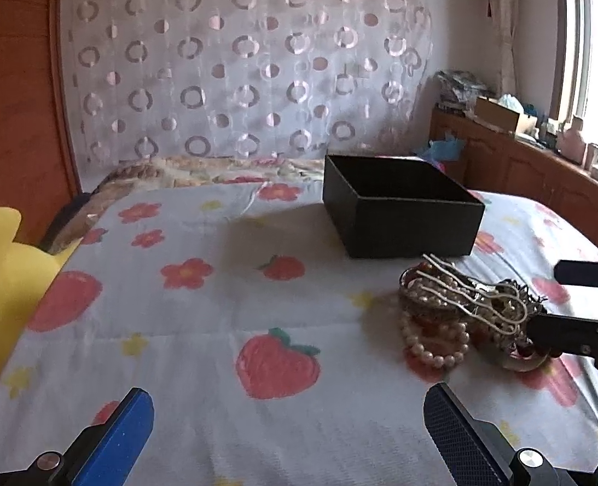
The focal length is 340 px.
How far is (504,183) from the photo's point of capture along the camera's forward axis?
5.062ft

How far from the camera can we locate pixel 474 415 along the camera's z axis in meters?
0.151

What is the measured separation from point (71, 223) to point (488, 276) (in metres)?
0.988

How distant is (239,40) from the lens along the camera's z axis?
1697mm

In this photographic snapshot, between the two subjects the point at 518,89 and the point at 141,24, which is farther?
the point at 518,89

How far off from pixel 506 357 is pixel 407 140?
86.90 inches

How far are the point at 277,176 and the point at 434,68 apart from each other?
155.8cm

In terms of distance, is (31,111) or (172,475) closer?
(172,475)

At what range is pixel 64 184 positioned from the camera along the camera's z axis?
0.979 m

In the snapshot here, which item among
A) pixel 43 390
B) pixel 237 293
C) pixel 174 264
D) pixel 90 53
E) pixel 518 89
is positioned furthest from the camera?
pixel 518 89

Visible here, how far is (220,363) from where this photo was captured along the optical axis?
0.181 metres

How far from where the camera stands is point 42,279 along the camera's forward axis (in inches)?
17.48

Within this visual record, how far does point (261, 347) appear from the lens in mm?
194

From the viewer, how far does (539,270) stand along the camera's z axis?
28.6 cm

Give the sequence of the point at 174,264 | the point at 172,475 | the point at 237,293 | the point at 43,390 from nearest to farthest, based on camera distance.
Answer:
the point at 172,475 → the point at 43,390 → the point at 237,293 → the point at 174,264

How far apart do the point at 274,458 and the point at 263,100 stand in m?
2.039

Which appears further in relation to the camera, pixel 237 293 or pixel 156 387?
pixel 237 293

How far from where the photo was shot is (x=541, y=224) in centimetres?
39.5

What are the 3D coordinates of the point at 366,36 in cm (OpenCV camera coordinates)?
(42.0, -130.3, 178.5)

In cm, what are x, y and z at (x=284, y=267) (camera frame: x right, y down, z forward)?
(-1.1, 1.9, 26.8)

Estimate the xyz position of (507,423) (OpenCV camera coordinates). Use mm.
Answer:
(121, 97, 144)

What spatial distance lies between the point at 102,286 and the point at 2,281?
342mm

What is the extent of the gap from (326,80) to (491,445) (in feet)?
7.022
